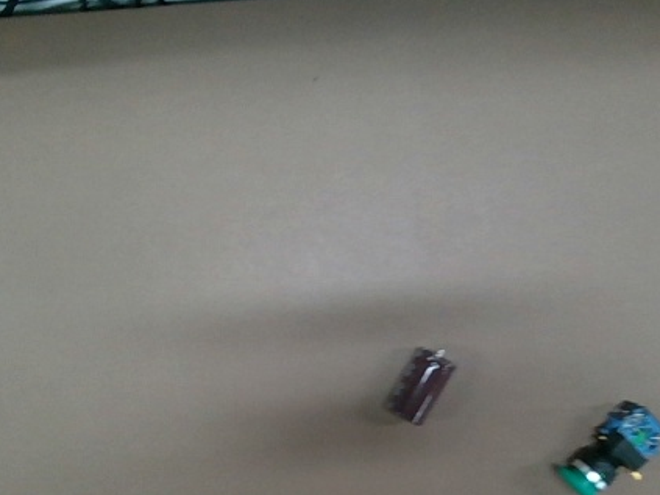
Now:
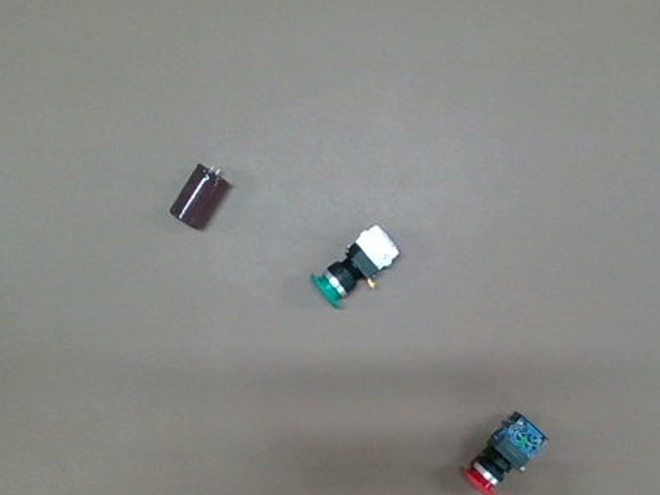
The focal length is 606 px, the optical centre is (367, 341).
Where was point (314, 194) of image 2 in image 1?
[552, 368]
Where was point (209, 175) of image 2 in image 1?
[437, 363]
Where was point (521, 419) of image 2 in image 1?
out of view
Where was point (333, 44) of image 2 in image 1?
[568, 191]
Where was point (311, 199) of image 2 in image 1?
[548, 374]
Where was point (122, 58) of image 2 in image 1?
[315, 225]
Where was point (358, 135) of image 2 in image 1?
[602, 295]
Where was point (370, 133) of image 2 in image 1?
[616, 292]
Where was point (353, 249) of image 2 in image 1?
[612, 436]
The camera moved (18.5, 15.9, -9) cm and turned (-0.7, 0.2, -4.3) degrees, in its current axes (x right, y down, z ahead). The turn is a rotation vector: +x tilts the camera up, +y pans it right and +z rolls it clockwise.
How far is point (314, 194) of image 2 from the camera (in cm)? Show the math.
In image 1: (552, 368)
Lens distortion: small
Without the rotation = (552, 368) rotated by (0.7, -0.2, 4.3) degrees = (547, 374)
Shift in x = 547 − 314 = 233 px
Pixels from centre = 547 − 367 = 180 px
Depth = (focal length × move right − pixels from centre × move ahead) / shift = (606 × 18.5 − 180 × (-9)) / 233 = (11211 − (-1620)) / 233 = 12831 / 233 = 55.1 cm
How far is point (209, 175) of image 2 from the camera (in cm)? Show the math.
In image 1: (437, 363)
Lens distortion: small
Without the rotation = (437, 363) rotated by (0.7, -0.2, 4.3) degrees = (433, 361)
Shift in x = 433 − 209 = 224 px
Pixels from centre = 433 − 367 = 66 px
Depth = (focal length × move right − pixels from centre × move ahead) / shift = (606 × 18.5 − 66 × (-9)) / 224 = (11211 − (-594)) / 224 = 11805 / 224 = 52.7 cm
